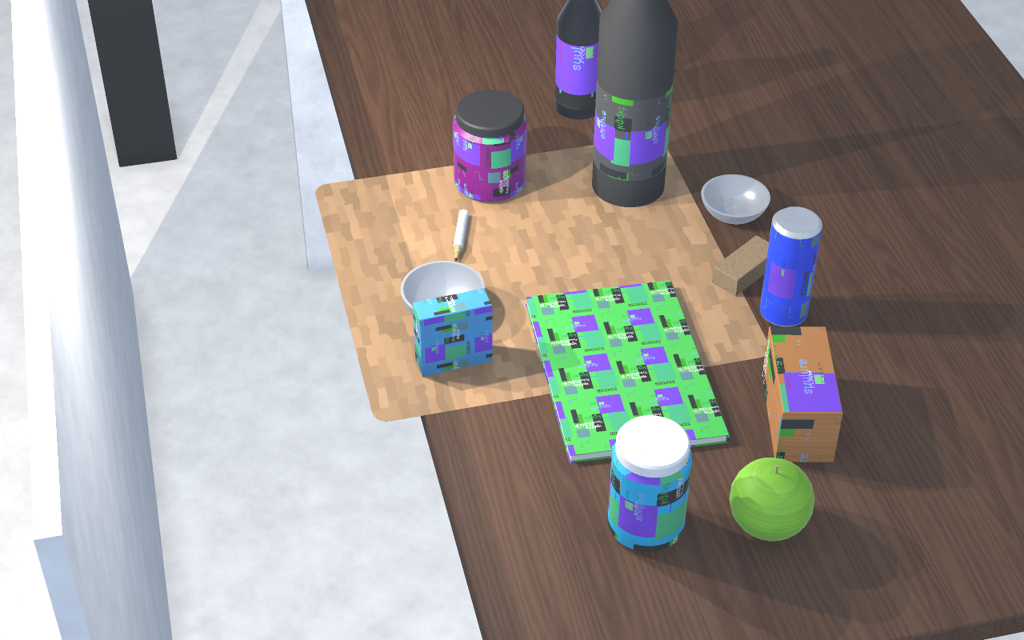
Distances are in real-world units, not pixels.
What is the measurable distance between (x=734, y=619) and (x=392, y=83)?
94.0 centimetres

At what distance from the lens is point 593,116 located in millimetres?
2166

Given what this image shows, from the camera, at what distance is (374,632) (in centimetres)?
252.7

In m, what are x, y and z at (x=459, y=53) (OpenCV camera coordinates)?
(-0.070, -0.357, 2.271)

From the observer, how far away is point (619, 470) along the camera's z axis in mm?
1581

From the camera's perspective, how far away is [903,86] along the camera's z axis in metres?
2.220

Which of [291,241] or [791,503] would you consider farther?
[291,241]

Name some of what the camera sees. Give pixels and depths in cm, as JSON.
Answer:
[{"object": "marker", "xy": [460, 233], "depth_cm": 197.5}, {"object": "can", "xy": [790, 266], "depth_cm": 181.3}]

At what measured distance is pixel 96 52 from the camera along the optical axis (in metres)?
3.655

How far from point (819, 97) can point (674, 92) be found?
0.187 m

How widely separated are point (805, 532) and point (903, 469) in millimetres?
139

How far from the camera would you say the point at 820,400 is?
1.691 metres

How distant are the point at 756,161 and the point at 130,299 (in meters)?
1.290

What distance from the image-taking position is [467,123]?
1.969 metres

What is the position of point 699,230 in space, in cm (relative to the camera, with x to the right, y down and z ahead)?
(22.1, -10.6, 200.0)

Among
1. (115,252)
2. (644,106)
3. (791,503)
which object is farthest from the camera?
(115,252)

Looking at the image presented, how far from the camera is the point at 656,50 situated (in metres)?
1.885

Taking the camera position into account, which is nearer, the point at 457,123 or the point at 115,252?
the point at 457,123
